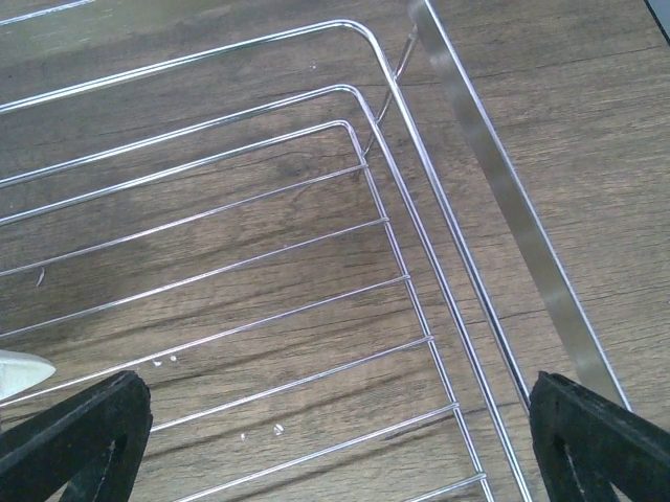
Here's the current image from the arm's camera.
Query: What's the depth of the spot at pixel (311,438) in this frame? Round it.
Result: Maybe 20cm.
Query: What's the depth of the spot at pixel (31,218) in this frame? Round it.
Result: Maybe 23cm.
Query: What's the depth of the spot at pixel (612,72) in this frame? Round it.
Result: Maybe 25cm.
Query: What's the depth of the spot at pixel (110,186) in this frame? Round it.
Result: Maybe 23cm.
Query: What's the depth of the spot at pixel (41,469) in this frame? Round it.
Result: Maybe 6cm.
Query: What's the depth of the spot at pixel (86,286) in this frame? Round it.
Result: Maybe 22cm.
